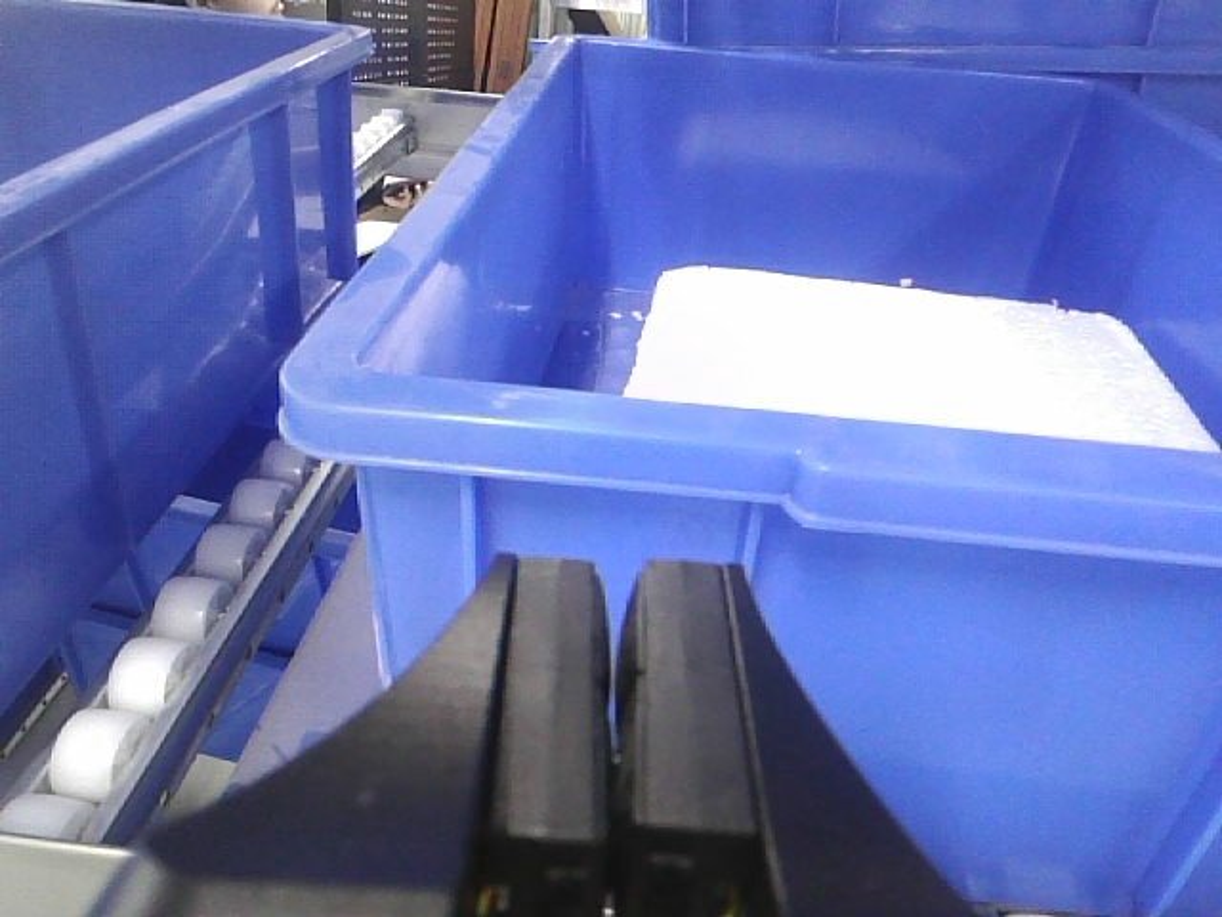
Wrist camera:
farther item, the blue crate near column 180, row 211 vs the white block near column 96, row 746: blue crate
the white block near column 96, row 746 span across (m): 0.024
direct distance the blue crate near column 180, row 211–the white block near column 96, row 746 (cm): 21.2
